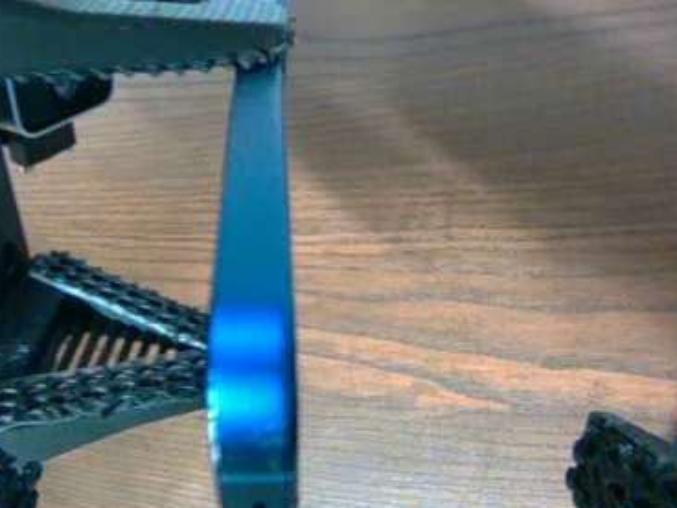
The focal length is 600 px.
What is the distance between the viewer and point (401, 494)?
0.931ft

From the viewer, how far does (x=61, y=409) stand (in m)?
0.124

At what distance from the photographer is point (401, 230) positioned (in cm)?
32.7

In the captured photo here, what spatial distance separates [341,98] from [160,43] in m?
0.285

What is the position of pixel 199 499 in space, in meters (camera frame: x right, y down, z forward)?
(-0.075, 0.132, 0.311)

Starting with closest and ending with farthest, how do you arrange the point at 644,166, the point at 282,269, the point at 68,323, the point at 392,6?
the point at 282,269 → the point at 68,323 → the point at 644,166 → the point at 392,6

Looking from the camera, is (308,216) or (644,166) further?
(308,216)

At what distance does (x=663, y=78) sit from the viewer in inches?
12.31

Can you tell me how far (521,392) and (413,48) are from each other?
0.205 m

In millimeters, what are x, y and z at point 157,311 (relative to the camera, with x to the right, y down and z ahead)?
(-48, 15, 153)

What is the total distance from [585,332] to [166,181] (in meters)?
0.261

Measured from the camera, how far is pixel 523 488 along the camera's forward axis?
0.889 feet

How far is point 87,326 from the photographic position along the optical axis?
156 mm

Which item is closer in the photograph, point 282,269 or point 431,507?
point 282,269

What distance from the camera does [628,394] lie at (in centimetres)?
27.2

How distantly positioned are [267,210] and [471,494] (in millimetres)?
248

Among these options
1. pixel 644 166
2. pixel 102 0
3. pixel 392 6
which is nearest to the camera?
pixel 102 0

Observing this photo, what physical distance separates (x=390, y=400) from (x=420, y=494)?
0.149 feet

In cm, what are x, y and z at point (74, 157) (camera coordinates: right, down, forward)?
(-19.2, -7.0, 41.8)

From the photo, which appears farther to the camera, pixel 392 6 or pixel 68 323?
pixel 392 6

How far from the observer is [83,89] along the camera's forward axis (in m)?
0.184

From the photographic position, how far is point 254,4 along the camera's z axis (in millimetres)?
98

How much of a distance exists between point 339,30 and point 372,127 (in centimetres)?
7.7
